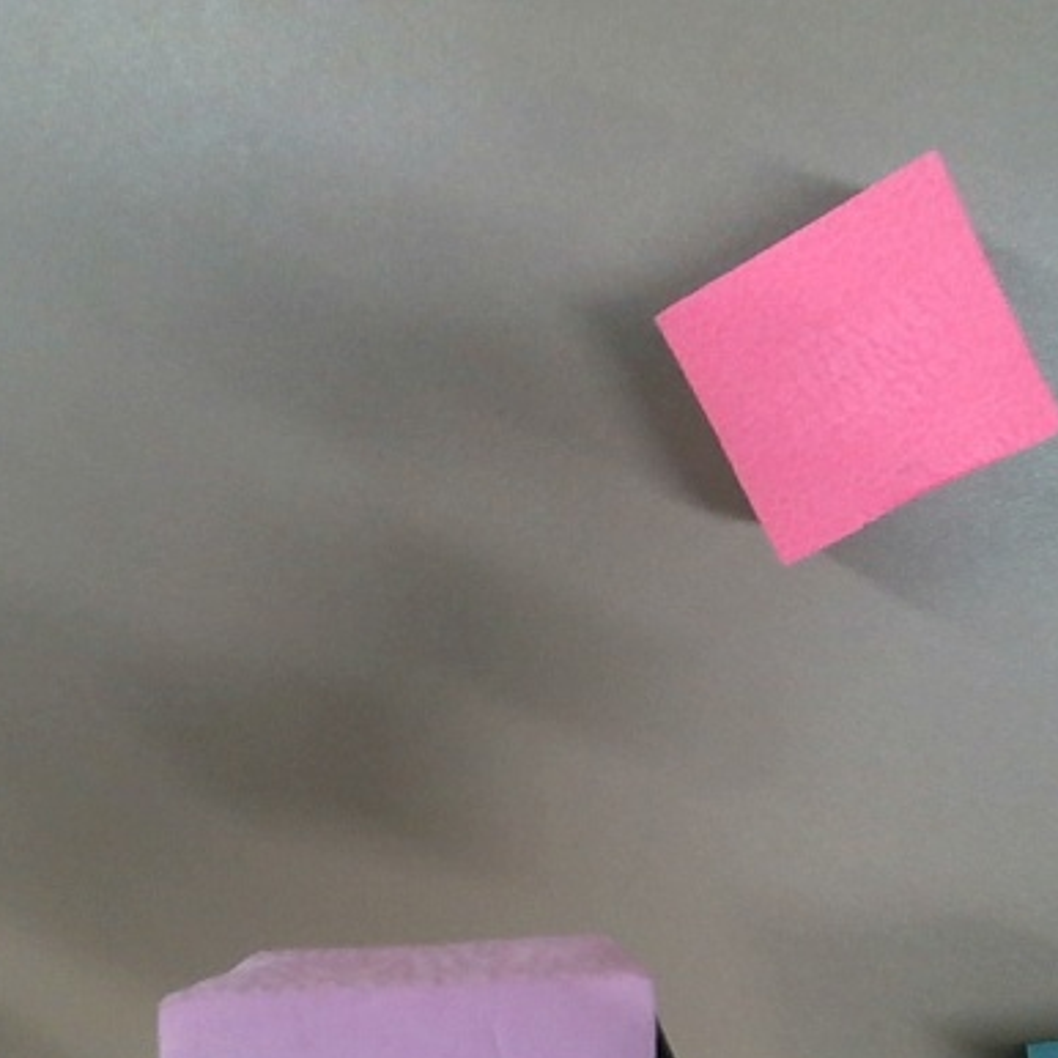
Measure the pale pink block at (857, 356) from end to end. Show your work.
Real size ≈ 5.7 cm
Opposite edges: (797, 235), (926, 492)
Size in pixels = √((926 − 797)² + (492 − 235)²) = 288 px
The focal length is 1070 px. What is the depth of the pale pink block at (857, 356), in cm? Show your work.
Depth = focal length × real size / size in pixels = 1070 × 5.7 / 288 = 21.2 cm
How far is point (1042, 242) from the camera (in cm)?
24.7
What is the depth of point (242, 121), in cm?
28.6
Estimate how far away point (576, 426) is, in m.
0.284
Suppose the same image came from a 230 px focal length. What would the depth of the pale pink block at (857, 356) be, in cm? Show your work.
Depth = focal length × real size / size in pixels = 230 × 5.7 / 288 = 4.6 cm
